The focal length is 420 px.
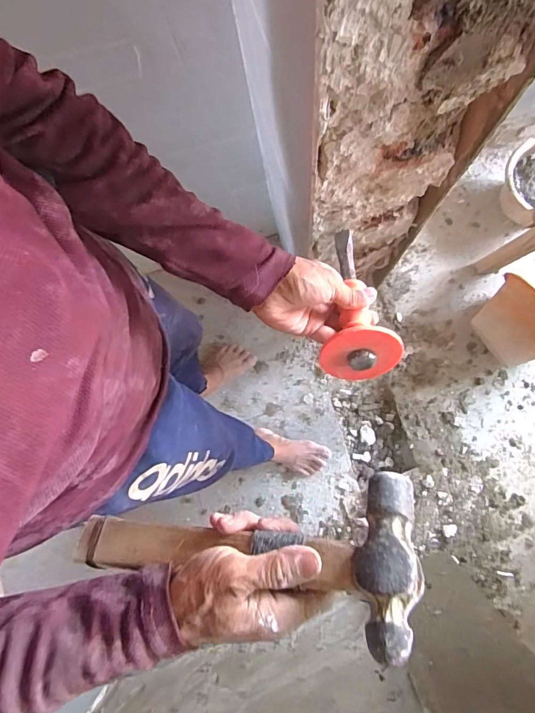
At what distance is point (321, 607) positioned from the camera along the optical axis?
309 millimetres

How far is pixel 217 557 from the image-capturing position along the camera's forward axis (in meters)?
0.316

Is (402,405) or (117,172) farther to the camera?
(402,405)

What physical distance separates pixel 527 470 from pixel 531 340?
375mm

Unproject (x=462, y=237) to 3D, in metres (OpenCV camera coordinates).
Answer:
(0.609, -0.377, 1.223)

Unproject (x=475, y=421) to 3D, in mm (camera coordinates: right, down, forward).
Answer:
(592, 178, 1165)

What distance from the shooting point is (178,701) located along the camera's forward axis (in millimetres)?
1008

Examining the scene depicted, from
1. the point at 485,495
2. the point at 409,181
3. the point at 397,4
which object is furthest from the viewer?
the point at 485,495

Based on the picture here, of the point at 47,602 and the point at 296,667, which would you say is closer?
the point at 47,602

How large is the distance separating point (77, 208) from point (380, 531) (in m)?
0.322

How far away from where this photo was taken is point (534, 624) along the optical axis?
1088mm

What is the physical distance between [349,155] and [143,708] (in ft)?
3.893

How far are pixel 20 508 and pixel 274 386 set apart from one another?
3.294ft

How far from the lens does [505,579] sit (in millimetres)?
1117

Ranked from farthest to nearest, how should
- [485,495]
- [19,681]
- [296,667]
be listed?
[485,495]
[296,667]
[19,681]

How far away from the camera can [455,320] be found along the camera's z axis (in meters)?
1.205

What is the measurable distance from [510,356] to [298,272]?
944mm

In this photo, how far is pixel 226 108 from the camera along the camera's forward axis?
70.8 cm

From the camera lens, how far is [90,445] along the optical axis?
322 millimetres

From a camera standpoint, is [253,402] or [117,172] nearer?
[117,172]

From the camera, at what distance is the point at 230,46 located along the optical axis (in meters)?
0.597

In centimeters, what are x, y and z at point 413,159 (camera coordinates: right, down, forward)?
(13.8, -18.7, 36.7)

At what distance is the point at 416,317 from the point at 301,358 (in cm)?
36.6
